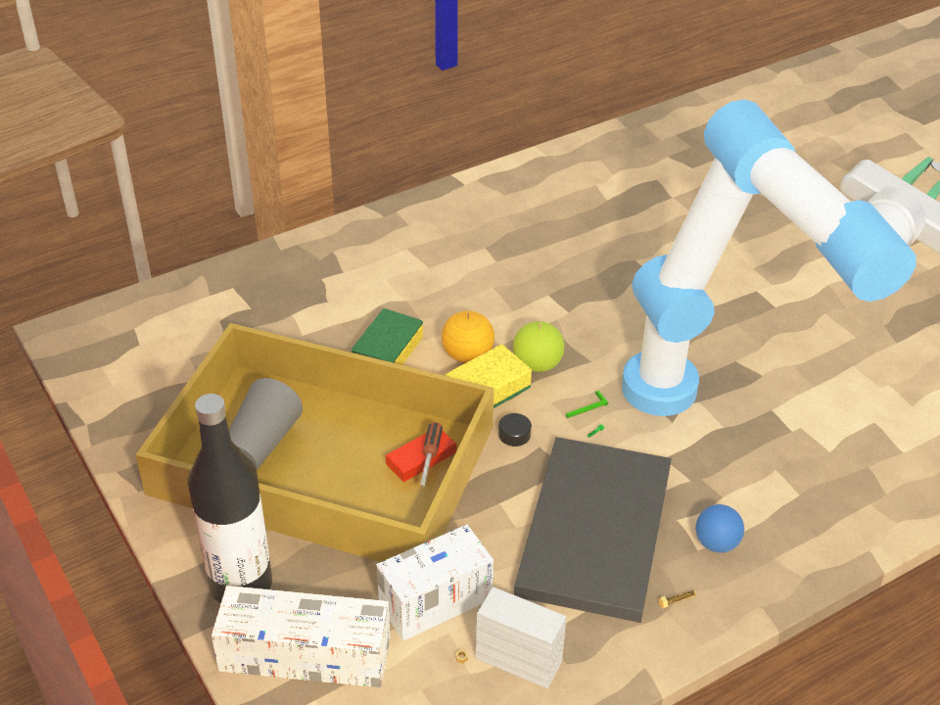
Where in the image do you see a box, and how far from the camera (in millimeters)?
[435, 581], 1512 millimeters

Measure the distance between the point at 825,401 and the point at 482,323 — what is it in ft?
1.587

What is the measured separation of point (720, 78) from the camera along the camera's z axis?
12.395 ft

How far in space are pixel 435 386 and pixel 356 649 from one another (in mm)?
427

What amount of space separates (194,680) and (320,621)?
0.938 m

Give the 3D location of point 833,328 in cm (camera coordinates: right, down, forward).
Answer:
(52.9, -3.5, 194.8)

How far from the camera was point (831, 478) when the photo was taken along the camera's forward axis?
173.4cm

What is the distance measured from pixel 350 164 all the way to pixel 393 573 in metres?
2.080

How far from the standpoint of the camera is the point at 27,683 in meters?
2.310

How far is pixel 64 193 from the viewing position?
10.601ft

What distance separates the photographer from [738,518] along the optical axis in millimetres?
1616

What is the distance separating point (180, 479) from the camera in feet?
5.424

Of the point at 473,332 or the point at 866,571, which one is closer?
the point at 866,571

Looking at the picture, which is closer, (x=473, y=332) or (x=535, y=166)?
(x=473, y=332)

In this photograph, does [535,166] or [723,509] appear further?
[535,166]

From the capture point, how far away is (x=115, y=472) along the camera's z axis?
68.09 inches

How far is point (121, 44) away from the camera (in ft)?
12.742

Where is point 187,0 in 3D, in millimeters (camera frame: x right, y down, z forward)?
(-861, -1072, 4079)
